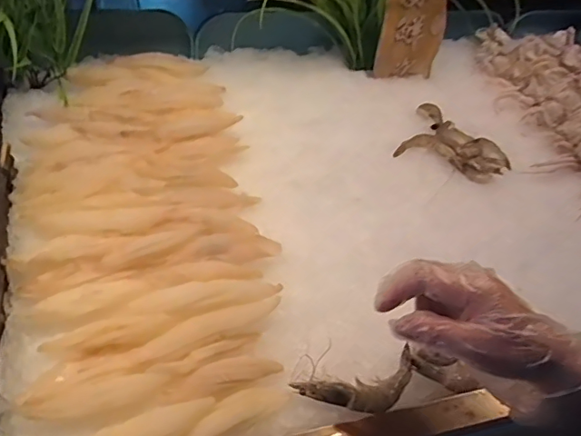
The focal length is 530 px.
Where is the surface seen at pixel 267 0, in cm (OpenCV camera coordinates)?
(-2.8, -26.2, 64.0)

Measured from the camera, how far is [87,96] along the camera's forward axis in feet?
2.112

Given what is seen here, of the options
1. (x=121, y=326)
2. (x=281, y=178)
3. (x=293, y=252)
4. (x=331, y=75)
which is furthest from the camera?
(x=331, y=75)

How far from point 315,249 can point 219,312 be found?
129 millimetres

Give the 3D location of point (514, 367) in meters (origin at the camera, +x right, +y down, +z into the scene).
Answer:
(0.157, 0.105, 0.373)

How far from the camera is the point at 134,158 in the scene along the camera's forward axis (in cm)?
58.4

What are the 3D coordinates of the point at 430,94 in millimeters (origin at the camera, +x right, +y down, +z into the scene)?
(200, -175, 757)

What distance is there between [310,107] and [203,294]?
31.9 cm

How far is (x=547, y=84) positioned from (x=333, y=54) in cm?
32.9

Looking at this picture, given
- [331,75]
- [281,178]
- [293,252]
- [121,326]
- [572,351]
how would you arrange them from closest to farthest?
[572,351]
[121,326]
[293,252]
[281,178]
[331,75]

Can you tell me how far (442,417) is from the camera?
1.534 ft

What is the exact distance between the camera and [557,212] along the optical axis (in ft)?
2.176

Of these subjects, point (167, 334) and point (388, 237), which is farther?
point (388, 237)

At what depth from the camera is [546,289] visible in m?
0.585

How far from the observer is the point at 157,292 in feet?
1.597

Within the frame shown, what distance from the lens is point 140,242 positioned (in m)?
0.516

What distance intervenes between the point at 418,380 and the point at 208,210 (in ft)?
0.867

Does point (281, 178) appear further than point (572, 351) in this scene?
Yes

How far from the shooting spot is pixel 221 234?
20.82 inches

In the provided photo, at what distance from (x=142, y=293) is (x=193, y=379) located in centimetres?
9.4

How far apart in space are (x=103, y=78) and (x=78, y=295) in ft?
1.030

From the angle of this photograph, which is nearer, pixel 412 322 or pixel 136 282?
pixel 412 322

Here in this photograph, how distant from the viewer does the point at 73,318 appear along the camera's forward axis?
0.469 metres
